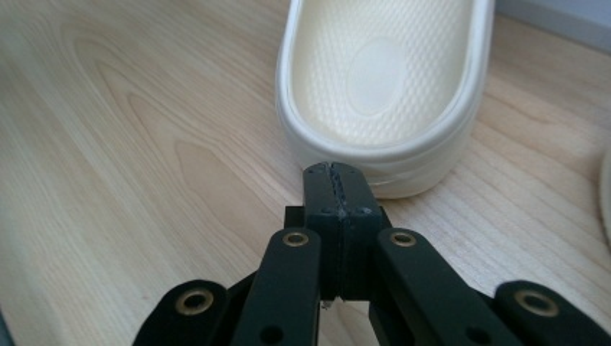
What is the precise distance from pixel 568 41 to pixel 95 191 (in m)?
0.273

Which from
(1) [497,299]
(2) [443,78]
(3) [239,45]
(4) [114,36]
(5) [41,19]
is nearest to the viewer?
(1) [497,299]

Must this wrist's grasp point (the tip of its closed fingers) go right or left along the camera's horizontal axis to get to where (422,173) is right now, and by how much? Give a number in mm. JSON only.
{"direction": "right", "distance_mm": 34}

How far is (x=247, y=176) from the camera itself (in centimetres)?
16.7

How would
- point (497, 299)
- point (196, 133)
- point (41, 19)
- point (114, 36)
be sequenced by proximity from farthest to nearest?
point (41, 19) → point (114, 36) → point (196, 133) → point (497, 299)

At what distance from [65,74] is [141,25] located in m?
0.067

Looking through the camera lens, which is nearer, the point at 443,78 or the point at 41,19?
the point at 443,78

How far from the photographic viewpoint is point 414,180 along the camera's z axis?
0.381 feet

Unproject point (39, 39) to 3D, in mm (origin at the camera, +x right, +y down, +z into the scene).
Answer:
(-217, -109, 255)

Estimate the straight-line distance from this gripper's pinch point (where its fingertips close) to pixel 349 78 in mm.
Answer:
56

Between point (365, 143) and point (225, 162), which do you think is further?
point (225, 162)

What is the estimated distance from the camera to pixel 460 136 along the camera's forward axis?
0.348 feet

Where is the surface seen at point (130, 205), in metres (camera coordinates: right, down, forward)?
(-0.098, 0.018, 0.175)

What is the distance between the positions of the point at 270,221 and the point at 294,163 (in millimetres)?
33

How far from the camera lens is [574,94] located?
0.492ft

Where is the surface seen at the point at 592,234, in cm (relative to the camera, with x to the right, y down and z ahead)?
(11.6, 2.5, 12.6)

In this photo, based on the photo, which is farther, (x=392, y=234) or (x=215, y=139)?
(x=215, y=139)

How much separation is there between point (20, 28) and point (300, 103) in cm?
29.4

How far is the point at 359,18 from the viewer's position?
0.150m

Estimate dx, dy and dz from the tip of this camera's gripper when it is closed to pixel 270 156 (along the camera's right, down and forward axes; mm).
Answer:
(-27, -15, 57)

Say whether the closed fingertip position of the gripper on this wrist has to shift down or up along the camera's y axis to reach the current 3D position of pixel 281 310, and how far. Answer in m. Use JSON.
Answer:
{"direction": "down", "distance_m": 0.016}

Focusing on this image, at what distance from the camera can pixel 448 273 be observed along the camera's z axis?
0.200 feet

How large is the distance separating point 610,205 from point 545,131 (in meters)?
0.039

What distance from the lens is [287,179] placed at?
162 mm

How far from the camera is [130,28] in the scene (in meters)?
0.237

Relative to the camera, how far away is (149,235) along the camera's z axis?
0.542 feet

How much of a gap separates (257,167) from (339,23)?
0.272ft
